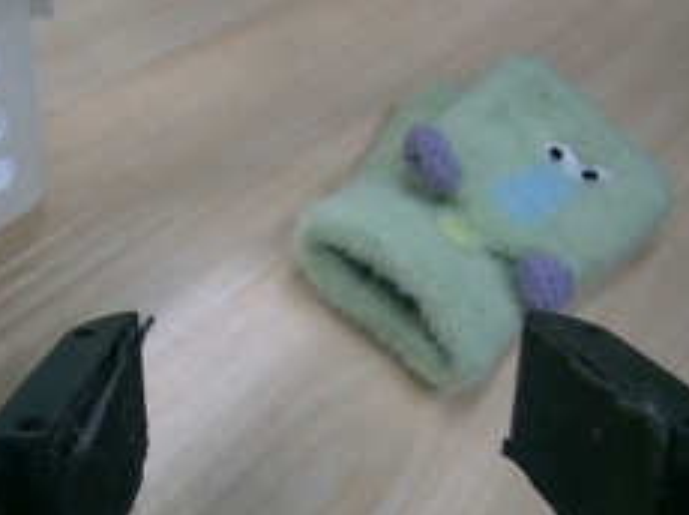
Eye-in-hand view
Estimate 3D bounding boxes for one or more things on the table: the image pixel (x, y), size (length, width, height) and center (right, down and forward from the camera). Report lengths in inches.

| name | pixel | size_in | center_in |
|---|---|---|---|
| green fuzzy sock | [507, 193] | [4.3, 3.0, 1.0] | [1.5, -0.6, 7.5] |

